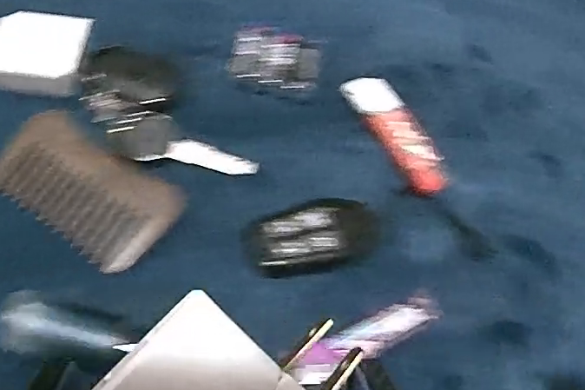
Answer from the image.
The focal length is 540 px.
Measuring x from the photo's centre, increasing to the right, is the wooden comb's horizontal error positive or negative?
negative
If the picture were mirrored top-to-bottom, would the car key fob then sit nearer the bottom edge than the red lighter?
no
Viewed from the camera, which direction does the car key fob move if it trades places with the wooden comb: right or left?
left
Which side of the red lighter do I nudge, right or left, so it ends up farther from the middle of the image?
left
